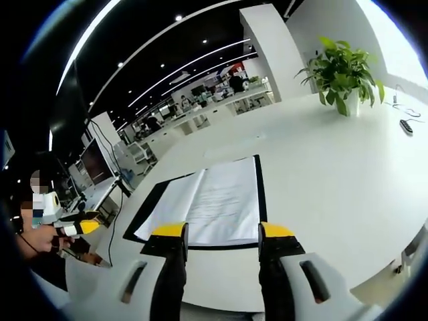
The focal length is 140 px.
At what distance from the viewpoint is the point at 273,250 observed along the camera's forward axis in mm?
67

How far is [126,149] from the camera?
303.0 cm

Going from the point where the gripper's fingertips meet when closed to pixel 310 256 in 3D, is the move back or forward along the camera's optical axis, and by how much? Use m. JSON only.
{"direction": "back", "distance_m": 0.072}

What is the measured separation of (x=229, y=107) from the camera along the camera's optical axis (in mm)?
2597

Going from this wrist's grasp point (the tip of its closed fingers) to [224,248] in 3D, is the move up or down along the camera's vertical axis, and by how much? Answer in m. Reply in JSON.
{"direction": "down", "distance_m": 0.103}

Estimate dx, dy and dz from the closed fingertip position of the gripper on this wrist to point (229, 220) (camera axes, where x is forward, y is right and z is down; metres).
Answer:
(0.152, 0.017, 0.058)

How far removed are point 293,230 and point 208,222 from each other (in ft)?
0.596

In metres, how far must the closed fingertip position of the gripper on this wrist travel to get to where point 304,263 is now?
0.086

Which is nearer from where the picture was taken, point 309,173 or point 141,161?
point 309,173

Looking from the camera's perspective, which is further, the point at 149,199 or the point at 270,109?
the point at 270,109

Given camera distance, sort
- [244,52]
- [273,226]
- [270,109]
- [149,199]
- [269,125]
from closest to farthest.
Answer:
[273,226] < [149,199] < [269,125] < [270,109] < [244,52]

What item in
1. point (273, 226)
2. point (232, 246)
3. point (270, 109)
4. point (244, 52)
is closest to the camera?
point (273, 226)

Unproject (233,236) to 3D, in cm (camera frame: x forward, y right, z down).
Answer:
(23.9, 2.7, 13.7)

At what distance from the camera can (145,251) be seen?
0.197 feet

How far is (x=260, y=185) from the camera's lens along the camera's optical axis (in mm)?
342

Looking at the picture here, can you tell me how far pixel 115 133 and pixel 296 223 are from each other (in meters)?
5.059

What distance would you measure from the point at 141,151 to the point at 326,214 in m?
3.447

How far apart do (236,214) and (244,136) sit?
17.94 inches

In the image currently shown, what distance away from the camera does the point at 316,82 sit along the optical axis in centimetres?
47.4

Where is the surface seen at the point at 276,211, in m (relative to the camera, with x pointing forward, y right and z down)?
(0.261, 0.115, 0.098)

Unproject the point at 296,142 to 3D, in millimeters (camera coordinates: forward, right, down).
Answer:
(431, 265, -71)

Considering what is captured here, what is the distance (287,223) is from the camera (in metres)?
0.225

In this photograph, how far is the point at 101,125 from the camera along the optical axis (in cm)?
317.1

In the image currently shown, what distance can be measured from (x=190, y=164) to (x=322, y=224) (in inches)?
22.96

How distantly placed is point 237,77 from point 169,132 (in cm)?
304.3

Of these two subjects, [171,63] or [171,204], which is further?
[171,63]

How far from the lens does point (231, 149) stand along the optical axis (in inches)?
23.71
